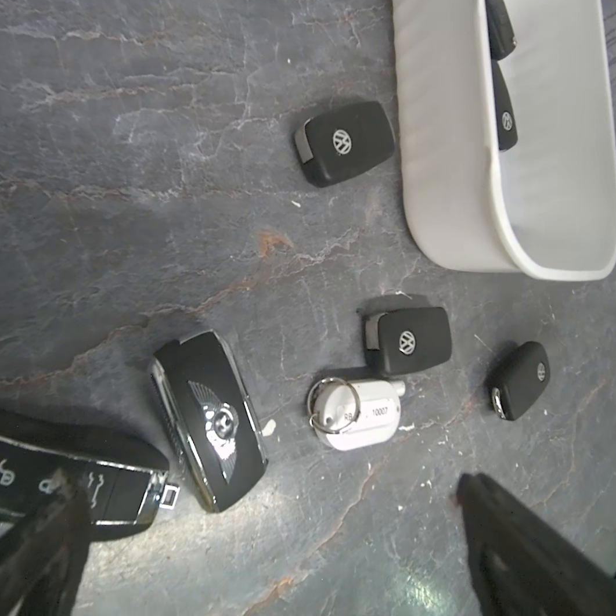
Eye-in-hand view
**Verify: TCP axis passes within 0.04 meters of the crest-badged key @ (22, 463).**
no

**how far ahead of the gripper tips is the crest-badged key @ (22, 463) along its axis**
roughly 0.018 meters

